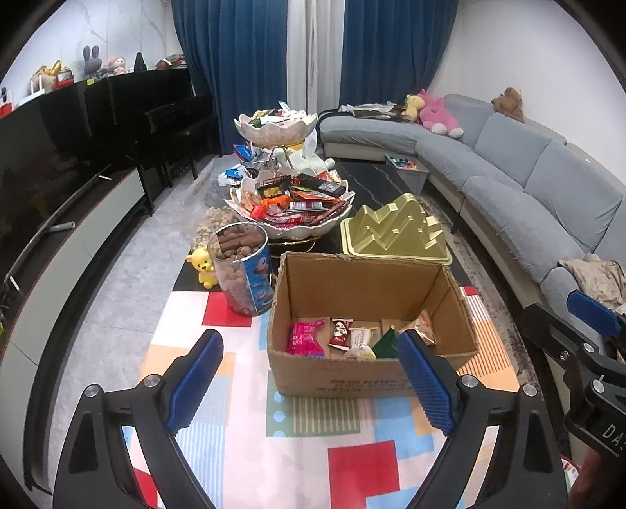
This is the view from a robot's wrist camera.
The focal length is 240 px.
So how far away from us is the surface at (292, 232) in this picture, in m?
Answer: 0.441 meters.
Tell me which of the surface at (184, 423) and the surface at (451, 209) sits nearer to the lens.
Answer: The surface at (184, 423) sits closer.
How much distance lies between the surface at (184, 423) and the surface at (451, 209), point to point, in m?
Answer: Roughly 1.729 meters.
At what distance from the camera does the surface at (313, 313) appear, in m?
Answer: 0.401 meters or so.
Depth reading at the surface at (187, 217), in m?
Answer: About 0.446 meters from the camera.
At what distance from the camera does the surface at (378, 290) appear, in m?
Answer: Roughly 0.353 meters from the viewpoint.
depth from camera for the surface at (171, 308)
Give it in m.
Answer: Estimated at 0.426 meters.
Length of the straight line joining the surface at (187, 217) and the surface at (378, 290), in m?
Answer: 0.394 meters or so.
